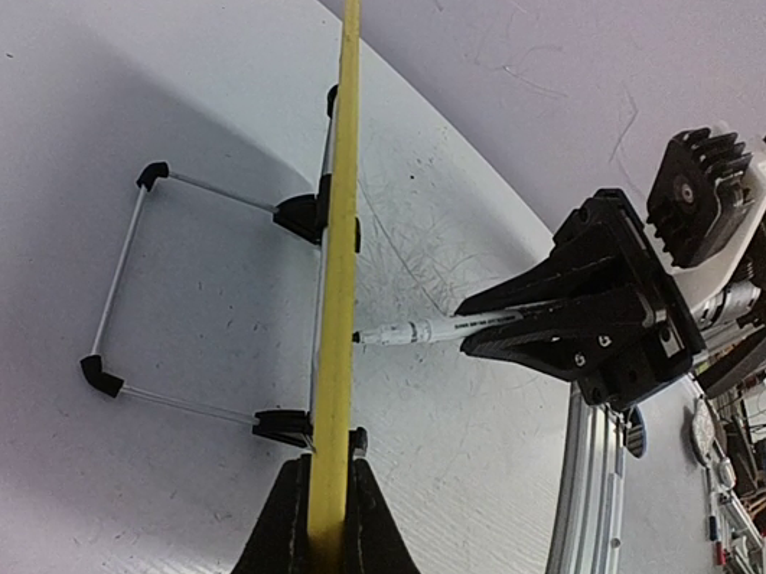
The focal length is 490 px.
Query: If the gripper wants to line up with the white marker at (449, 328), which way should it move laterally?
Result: right
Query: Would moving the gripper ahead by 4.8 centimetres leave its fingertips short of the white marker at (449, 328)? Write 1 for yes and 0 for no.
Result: 1
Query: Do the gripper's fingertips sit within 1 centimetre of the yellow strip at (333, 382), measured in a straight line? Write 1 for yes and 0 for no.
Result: 0
